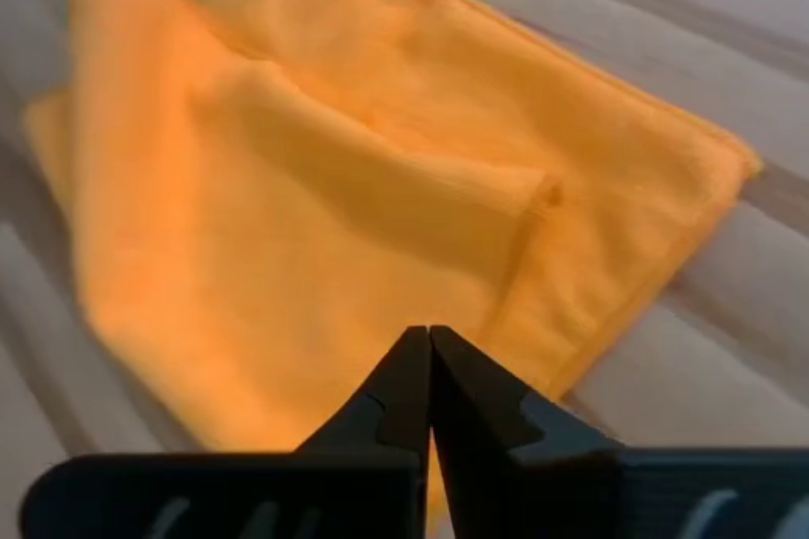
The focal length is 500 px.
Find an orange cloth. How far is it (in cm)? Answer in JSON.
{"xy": [347, 166], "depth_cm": 21.3}
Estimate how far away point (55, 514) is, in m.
0.036
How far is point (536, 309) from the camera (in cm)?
17.9
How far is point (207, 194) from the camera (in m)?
0.241
